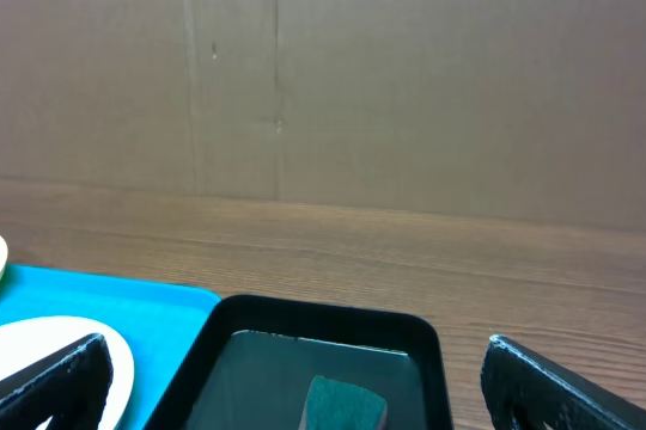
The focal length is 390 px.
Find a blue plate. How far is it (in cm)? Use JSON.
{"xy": [156, 312], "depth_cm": 39.1}
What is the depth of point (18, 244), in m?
0.520
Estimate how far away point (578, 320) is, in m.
0.382
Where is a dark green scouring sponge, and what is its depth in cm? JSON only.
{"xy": [343, 406], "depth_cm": 26.1}
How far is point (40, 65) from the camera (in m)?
0.653
